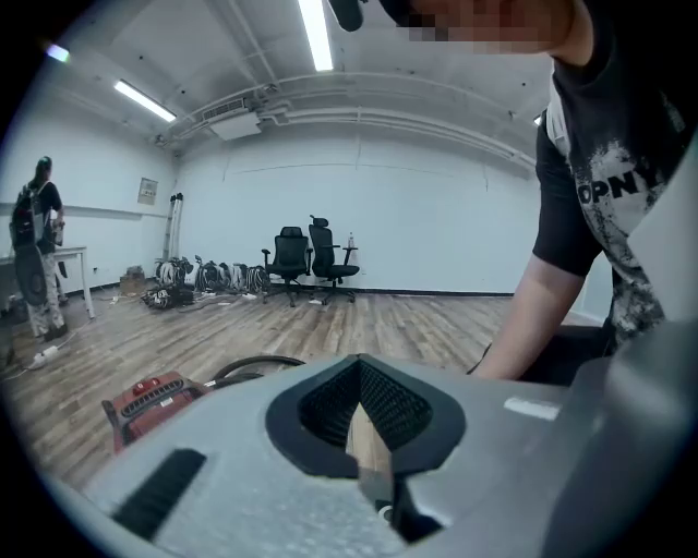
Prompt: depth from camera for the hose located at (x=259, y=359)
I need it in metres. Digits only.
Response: 0.80

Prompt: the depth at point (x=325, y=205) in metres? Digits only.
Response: 2.55

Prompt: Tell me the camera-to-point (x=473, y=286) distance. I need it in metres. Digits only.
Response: 2.67

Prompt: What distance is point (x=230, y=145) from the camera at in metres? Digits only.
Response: 2.38

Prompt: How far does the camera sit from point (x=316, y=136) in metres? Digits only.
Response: 2.39

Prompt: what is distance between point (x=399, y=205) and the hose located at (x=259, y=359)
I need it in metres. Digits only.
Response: 2.70

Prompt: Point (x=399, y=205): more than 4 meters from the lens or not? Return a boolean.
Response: false

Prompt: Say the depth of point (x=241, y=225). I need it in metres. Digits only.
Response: 2.57

